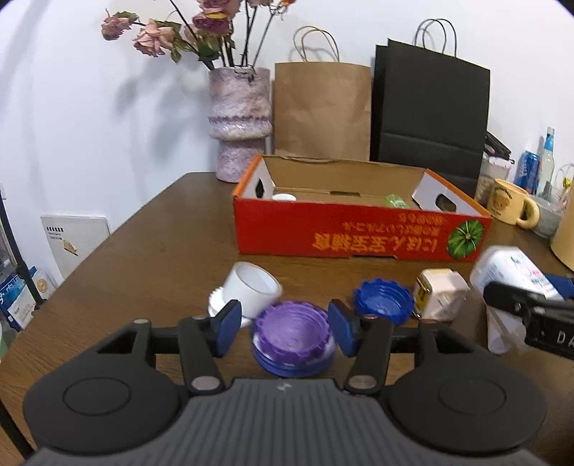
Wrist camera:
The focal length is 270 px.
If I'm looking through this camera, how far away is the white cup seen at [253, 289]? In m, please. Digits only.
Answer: 0.198
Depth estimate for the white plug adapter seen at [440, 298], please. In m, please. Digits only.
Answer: 0.200
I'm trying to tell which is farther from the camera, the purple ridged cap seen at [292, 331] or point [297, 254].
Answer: point [297, 254]
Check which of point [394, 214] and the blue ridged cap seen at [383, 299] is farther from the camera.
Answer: point [394, 214]
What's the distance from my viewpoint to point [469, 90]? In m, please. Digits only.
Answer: 0.391
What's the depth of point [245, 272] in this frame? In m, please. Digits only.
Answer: 0.224
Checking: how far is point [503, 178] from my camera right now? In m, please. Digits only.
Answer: 0.476
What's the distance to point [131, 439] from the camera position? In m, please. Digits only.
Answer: 0.035
